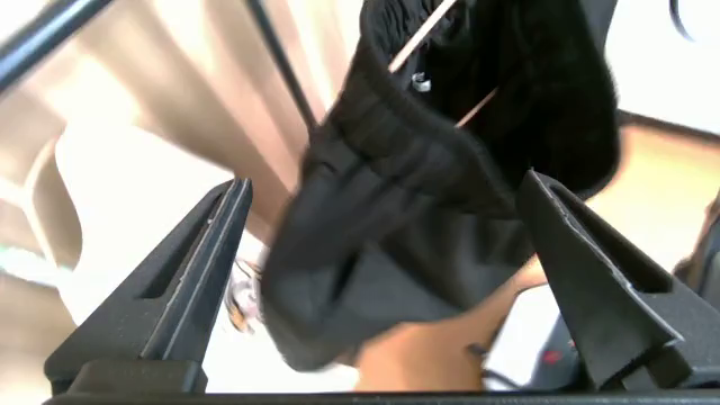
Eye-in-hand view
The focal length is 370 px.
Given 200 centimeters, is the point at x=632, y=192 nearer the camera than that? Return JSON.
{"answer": true}
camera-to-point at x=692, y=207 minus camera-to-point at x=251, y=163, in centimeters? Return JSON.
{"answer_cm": 33.9}
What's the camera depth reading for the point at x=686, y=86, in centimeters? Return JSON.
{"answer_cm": 119.1}
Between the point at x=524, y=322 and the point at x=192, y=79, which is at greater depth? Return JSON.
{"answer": "point at x=524, y=322"}
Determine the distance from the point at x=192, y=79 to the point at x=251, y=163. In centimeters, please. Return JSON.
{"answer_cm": 27.3}
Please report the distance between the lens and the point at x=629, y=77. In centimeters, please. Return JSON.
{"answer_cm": 125.7}
